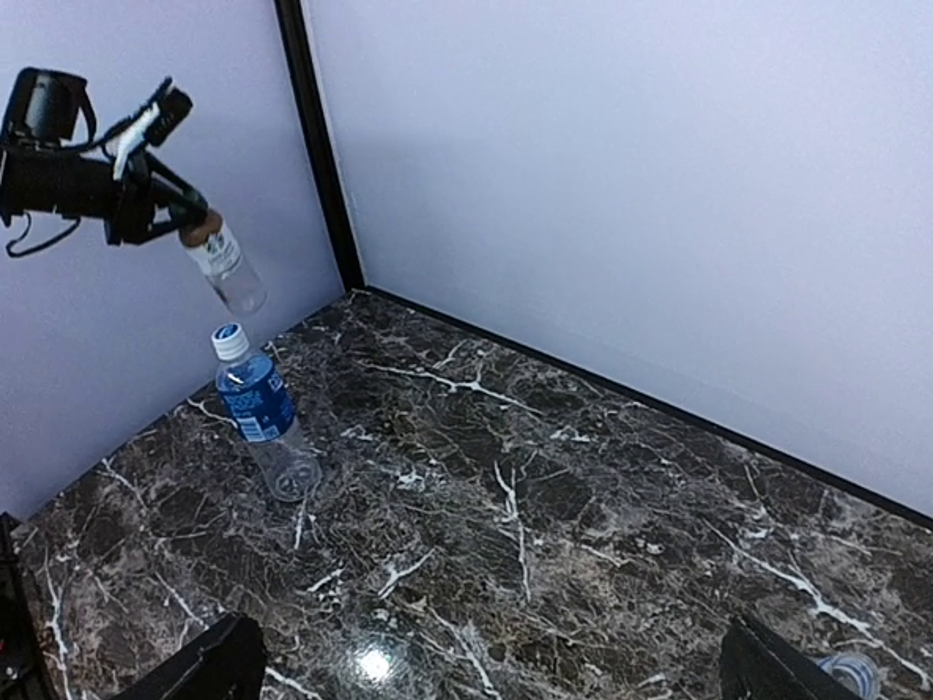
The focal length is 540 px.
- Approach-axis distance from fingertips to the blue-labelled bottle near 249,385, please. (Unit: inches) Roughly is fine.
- Approx. 14 in
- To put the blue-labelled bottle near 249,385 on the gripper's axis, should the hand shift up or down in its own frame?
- Down
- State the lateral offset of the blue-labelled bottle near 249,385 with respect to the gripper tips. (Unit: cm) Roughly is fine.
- Left: 22 cm
